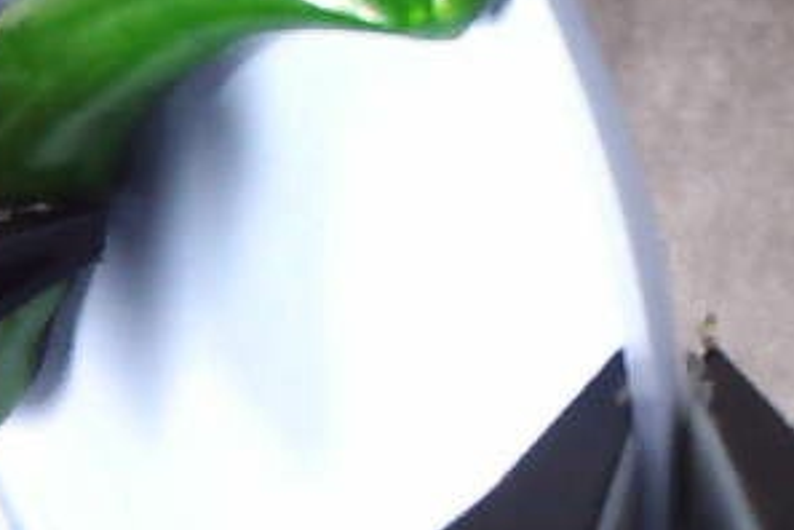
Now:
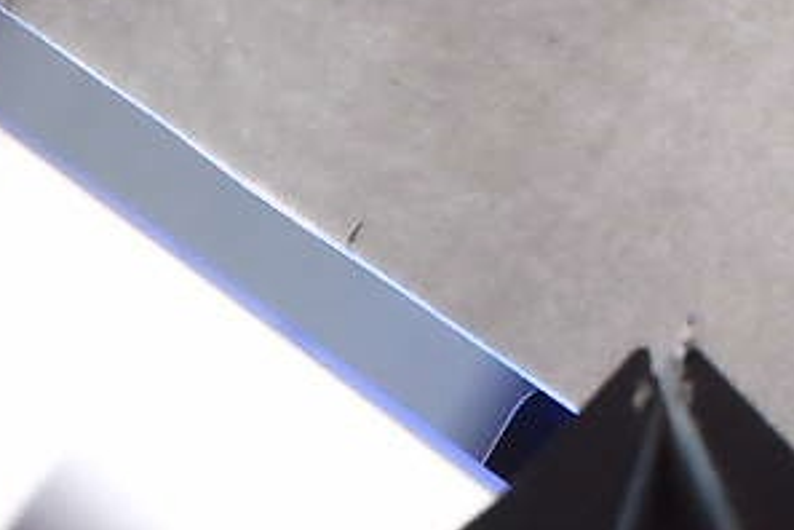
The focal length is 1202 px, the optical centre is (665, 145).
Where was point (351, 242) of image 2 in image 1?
out of view
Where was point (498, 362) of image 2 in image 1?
out of view
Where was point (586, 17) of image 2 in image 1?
hidden
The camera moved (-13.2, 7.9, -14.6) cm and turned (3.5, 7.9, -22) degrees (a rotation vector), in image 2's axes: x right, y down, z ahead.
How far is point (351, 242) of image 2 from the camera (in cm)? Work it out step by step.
In image 1: out of view, so can't triangulate
Depth ~ 45.8 cm
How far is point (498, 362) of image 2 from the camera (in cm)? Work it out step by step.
In image 1: out of view, so can't triangulate
Depth ~ 43.6 cm
